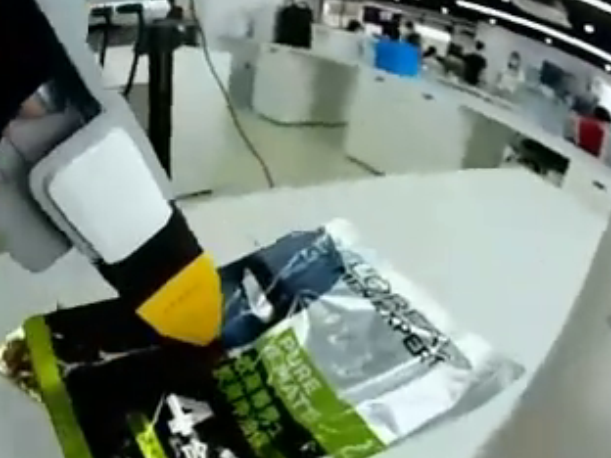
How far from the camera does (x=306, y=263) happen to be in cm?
17.3

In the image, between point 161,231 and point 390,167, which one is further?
point 390,167

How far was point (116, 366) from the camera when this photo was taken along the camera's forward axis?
12.0 centimetres

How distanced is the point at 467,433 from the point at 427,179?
46.3 centimetres

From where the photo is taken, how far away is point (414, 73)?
9.287 feet

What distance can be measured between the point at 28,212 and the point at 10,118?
0.026 m

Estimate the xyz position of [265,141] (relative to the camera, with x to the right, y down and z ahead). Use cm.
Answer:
(-28.7, -67.1, 311.4)

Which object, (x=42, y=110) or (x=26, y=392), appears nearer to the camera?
(x=42, y=110)

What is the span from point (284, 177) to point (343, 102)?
1.594 meters

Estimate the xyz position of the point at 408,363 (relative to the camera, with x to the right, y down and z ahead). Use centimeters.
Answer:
(4.0, 4.8, 14.6)

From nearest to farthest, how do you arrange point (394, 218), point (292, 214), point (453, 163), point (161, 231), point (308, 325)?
point (161, 231) → point (308, 325) → point (292, 214) → point (394, 218) → point (453, 163)

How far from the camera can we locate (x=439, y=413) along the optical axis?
13.5 centimetres

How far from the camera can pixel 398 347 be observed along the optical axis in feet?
0.494

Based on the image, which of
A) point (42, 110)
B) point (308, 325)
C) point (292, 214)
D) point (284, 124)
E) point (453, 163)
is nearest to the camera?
point (42, 110)

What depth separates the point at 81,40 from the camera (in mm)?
64

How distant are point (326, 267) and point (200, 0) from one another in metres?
4.181

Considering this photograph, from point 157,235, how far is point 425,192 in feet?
1.641

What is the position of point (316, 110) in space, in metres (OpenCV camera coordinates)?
(0.124, -1.083, 3.674)

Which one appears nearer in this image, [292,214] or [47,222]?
[47,222]

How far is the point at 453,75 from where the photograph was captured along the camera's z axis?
4814mm

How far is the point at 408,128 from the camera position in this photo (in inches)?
105.81

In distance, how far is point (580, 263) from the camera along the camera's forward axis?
19.71 inches

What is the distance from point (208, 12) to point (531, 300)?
4101 mm
